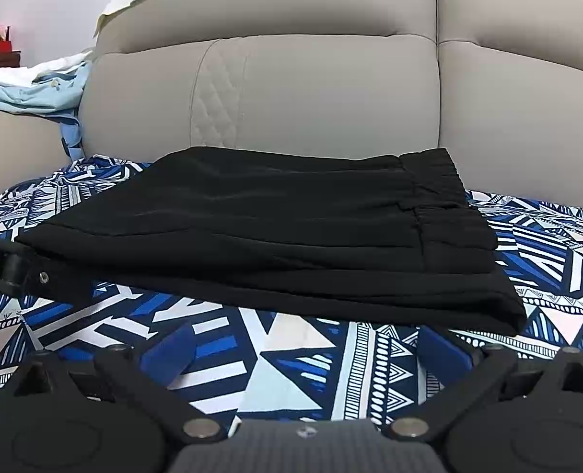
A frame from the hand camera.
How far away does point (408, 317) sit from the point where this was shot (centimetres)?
Approx. 16.0 cm

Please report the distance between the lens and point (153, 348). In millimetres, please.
Approx. 98 mm

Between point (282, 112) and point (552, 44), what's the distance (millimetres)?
Approx. 458 mm

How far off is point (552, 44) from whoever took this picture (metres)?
Approx. 0.399 m

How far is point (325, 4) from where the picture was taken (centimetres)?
Approx. 48.0 cm

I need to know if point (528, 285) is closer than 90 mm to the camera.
No

